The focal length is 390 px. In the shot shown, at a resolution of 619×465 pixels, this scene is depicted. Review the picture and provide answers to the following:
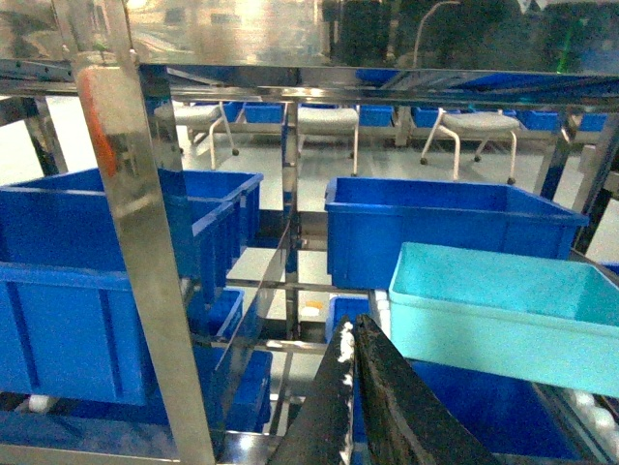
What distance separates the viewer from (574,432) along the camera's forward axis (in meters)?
0.48

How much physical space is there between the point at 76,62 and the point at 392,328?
0.47 meters

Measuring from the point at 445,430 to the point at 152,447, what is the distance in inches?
17.03

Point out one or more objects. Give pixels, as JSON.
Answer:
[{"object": "bin", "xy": [503, 310]}]

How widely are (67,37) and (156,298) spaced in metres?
0.17

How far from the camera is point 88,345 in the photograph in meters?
0.42

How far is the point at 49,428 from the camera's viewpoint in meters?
0.42

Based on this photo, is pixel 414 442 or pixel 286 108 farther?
pixel 286 108

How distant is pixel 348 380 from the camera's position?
0.08 m

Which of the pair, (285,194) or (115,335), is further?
(285,194)

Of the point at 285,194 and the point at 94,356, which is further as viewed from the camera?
the point at 285,194

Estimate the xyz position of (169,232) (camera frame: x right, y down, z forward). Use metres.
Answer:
(-0.095, -0.006, 0.255)

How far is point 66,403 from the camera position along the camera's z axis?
1.548 feet

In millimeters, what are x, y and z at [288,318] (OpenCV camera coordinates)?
(-89, 244, 1240)

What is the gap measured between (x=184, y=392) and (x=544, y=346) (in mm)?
429

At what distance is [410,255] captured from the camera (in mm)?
732

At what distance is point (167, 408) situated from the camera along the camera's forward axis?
0.35 meters

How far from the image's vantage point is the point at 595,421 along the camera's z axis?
46.2cm
